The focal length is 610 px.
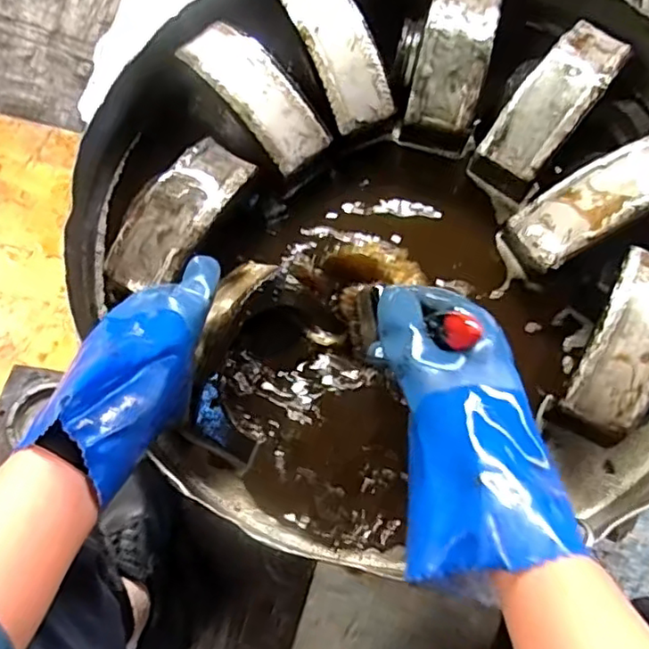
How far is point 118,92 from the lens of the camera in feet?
1.862

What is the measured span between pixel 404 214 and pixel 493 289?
111mm

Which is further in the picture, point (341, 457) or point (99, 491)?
point (341, 457)

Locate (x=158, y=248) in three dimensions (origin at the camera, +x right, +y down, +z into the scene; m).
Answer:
(-0.141, -0.064, 0.517)

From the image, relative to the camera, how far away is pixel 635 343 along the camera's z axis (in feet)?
1.644

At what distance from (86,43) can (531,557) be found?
3.697 ft

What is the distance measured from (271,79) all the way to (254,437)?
0.323 meters

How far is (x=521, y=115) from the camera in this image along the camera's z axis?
1.866ft

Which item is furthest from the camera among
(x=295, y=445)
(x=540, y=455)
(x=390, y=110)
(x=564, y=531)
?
(x=390, y=110)

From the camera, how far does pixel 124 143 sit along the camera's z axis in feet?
1.984

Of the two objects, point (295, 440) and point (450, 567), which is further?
point (295, 440)

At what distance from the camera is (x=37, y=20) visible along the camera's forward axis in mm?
1131

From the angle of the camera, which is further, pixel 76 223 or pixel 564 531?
pixel 76 223

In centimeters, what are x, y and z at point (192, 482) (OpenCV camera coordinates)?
(-11.6, 13.9, 52.5)

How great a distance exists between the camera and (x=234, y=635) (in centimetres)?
78.9

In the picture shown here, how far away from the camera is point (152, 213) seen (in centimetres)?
52.0

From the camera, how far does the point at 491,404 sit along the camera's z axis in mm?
400

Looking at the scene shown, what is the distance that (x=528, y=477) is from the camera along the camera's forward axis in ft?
1.215

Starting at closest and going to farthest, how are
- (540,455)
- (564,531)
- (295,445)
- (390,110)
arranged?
1. (564,531)
2. (540,455)
3. (295,445)
4. (390,110)

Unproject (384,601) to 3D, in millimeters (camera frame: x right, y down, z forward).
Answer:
(78, 361, 787)

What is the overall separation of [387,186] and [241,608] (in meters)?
0.571

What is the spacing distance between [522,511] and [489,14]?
463 mm

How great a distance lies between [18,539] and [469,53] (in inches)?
21.16
